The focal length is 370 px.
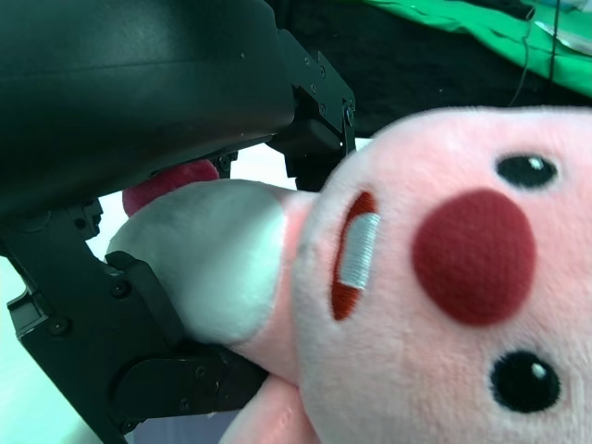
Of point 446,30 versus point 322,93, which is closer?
point 322,93

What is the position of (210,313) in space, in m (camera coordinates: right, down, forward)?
(-0.021, 0.021, 0.086)

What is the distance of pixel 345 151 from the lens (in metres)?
0.134

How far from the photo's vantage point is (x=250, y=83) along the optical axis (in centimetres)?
7.7

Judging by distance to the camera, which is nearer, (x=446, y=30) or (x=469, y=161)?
(x=469, y=161)

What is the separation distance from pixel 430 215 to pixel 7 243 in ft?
0.245

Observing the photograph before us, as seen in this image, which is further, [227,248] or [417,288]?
[227,248]

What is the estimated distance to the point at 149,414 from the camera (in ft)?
0.259

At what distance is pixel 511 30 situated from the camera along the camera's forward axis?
2.230ft

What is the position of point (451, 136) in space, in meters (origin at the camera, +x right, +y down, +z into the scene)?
(0.030, -0.017, 0.072)

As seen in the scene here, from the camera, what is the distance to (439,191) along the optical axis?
0.067 meters

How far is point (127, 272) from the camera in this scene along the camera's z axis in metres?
0.077

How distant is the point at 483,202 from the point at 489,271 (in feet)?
0.040

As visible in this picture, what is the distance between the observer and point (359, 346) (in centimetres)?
6.8

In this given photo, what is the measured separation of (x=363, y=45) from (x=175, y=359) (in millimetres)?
702

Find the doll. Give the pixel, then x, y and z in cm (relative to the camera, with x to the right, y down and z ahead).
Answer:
(445,295), at (2.5, 1.3, 6.3)

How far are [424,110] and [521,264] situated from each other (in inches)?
28.21

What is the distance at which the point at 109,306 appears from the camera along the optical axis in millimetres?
75
